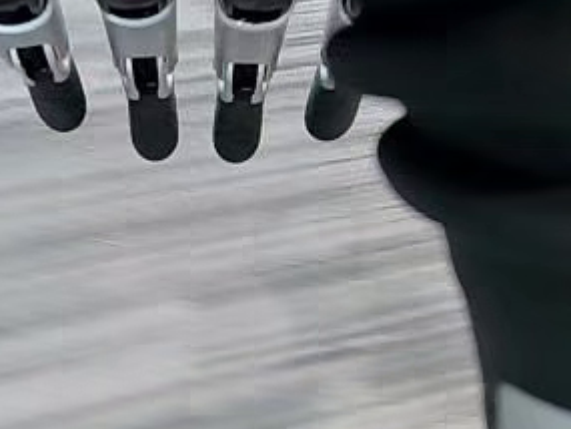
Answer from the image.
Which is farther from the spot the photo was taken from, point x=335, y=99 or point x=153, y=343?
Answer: Point x=153, y=343.
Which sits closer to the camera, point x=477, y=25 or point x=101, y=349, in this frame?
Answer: Point x=477, y=25.
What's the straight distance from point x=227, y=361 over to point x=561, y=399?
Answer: 50.0 cm.
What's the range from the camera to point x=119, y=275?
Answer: 52.5 cm.
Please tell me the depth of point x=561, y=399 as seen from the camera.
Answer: 6.5 cm.
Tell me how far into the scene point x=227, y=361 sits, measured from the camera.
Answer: 54.7 cm.
